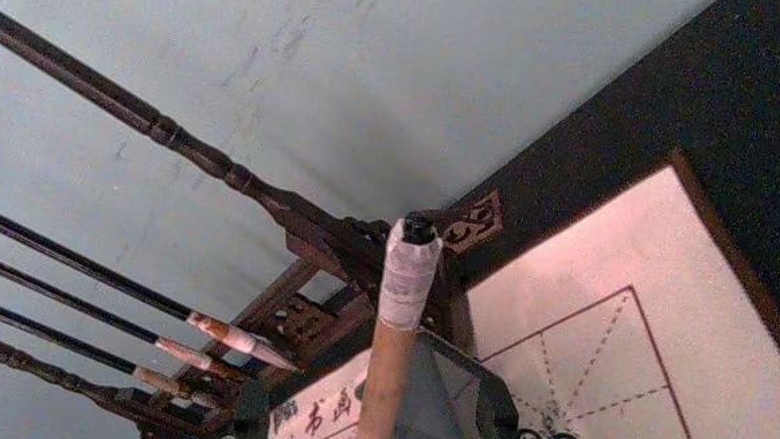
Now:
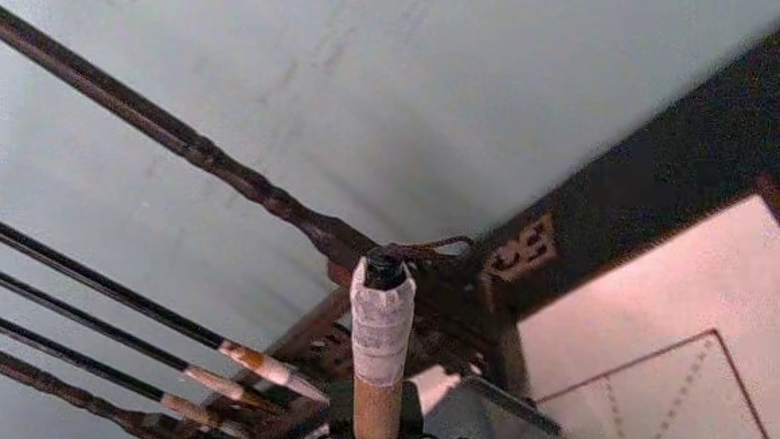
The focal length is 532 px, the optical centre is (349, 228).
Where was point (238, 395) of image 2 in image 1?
[207, 365]
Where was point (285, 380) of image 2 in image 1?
[251, 349]
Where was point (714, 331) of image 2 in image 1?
[630, 288]
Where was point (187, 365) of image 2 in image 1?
[157, 337]
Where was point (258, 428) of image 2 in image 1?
[228, 398]
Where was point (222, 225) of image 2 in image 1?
[190, 206]
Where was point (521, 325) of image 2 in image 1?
[470, 292]
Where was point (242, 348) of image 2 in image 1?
[209, 318]
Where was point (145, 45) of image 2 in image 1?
[110, 30]
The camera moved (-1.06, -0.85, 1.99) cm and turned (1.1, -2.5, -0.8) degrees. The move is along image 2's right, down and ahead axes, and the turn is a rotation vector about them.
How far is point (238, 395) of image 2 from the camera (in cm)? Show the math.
Match in image 1: (207, 365)
Lens distortion: small
With the camera's turn undone = (207, 365) rotated by (-1.1, 2.5, 0.8) degrees = (229, 373)
Disparity in y = 373 - 395 = -22 px
Pixels from centre = 373 - 228 = 145 px
Depth = (focal length * move down - pixels from centre * move ahead) / disparity = (532 * (-0.85) - 145 * 1.99) / (-22) = (-452.2 - 288.55) / (-22) = -740.75 / (-22) = 33.7 cm
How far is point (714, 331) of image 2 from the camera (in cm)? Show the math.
Match in image 1: (630, 288)
Lens distortion: small
With the camera's turn undone = (630, 288) rotated by (-1.1, 2.5, 0.8) degrees = (660, 304)
Disparity in x = 660 - 714 = -54 px
Pixels from centre = 660 - 349 = 311 px
Depth = (focal length * move right - pixels from centre * move ahead) / disparity = (532 * (-1.06) - 311 * 1.99) / (-54) = (-563.92 - 618.89) / (-54) = -1182.81 / (-54) = 21.9 cm
